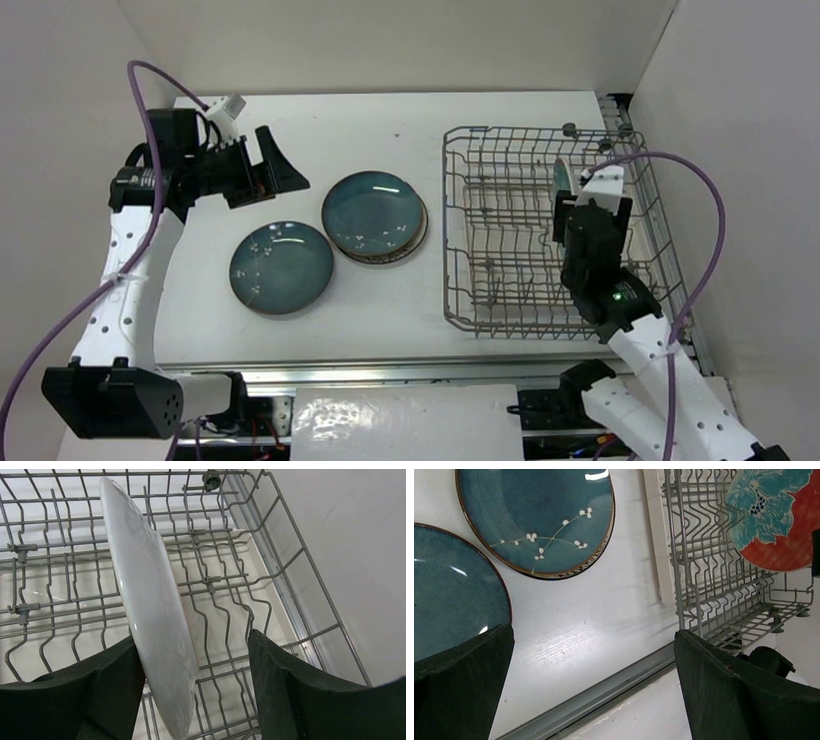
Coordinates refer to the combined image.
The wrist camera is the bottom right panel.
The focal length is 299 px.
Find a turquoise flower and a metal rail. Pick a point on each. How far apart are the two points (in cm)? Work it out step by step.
Turquoise flower: pixel (786, 506), depth ≈ 50.6 cm
Metal rail: pixel (589, 706), depth ≈ 49.9 cm
Offset across the image ≈ 47.9 cm
Depth offset = 50.6 − 49.9 = 0.7 cm
Distance = √(offset across the image² + depth offset²) = √(47.9² + 0.7²) = 47.9 cm
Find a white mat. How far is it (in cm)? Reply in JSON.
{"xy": [654, 529], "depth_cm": 51.7}
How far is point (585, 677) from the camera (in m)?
0.48
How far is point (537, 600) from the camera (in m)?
0.42
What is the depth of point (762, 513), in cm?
54.0
